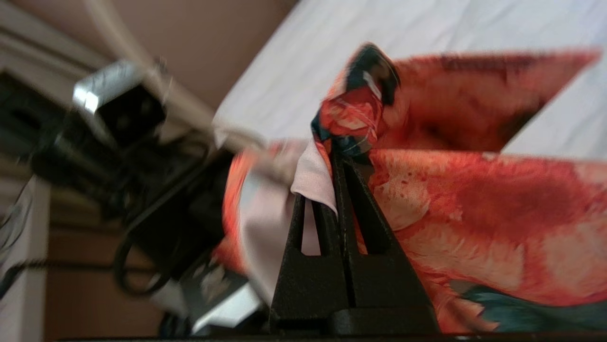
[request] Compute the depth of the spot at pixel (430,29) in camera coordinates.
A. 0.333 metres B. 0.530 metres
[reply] B.
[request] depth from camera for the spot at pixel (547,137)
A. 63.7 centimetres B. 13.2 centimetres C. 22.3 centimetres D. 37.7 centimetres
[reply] D.
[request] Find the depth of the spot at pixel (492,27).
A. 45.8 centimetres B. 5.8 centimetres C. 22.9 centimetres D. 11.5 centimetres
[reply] A.
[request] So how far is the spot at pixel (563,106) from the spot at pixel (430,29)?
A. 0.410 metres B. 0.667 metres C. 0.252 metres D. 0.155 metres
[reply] C.
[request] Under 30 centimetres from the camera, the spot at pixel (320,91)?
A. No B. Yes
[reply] A.
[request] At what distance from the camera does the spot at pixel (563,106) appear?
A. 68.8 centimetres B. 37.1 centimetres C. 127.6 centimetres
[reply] B.
